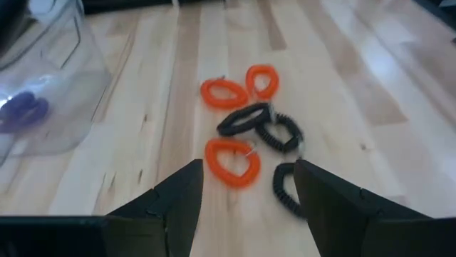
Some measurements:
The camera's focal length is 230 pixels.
Q1. If you subtract the horizontal image position of the purple spring keychain seen at (24, 110) from that of the orange keychain seen at (217, 145), measured from the left edge, is the result positive?
A1. Yes.

Q2. Were the orange keychain seen at (217, 145) and the purple spring keychain seen at (24, 110) swapped, would the camera then see the purple spring keychain seen at (24, 110) to the left or right of the orange keychain seen at (217, 145)?
A2. Right.

